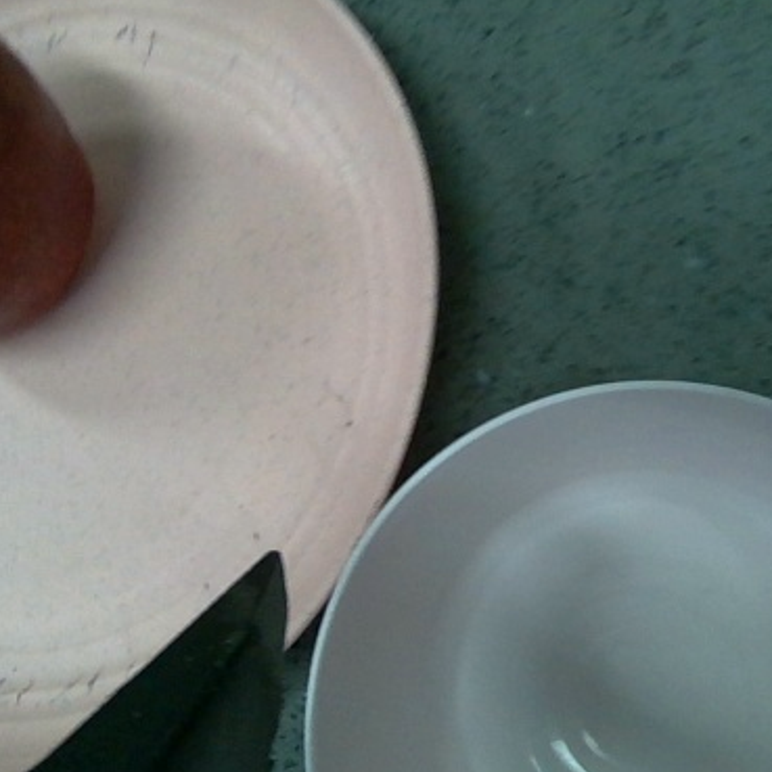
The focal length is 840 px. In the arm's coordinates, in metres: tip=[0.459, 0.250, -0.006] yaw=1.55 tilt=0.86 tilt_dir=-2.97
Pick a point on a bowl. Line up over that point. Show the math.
Bowl: pixel (620, 651)
Going straight down, the gripper lands at: (569, 612)
Gap right in the image ≈ 0.010 m
Gap up in the image ≈ -0.008 m
Image right, in the arm's axes = (cos(yaw), sin(yaw)) = (cos(1.55), sin(1.55)) = (0.021, 1.000)
Image up, in the arm's axes = (-sin(yaw), cos(yaw)) = (-1.000, 0.021)
Move = gap right · image right + gap up · image up = 0.010 · (0.021, 1.000) + (-0.008) · (-1.000, 0.021) = (0.008, 0.010) m
New position = tip + move = (0.459, 0.250) + (0.008, 0.010) = (0.467, 0.260) m
Distance to move = √(0.008² + 0.010²) = 0.013 m
Lined up before moving (within 0.02 m)? 0.013 < 0.02, so yes
